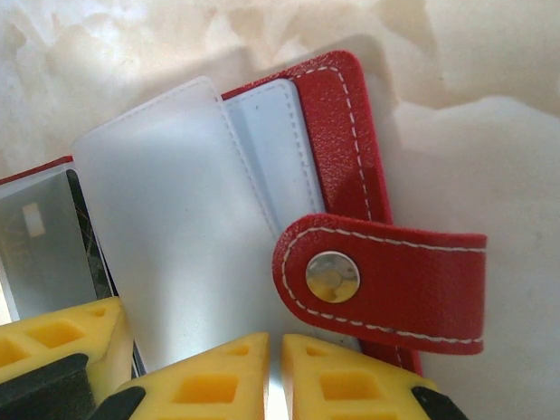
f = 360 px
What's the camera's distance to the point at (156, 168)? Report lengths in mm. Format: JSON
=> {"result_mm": 93}
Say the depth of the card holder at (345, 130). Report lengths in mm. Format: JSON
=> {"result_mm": 75}
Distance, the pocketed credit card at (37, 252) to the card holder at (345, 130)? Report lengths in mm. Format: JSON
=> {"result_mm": 114}
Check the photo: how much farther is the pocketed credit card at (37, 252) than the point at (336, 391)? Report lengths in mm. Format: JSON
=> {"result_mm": 51}
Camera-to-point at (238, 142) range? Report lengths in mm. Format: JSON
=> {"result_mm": 85}
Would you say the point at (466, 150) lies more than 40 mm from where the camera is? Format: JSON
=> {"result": true}
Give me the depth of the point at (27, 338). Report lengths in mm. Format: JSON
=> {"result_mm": 76}
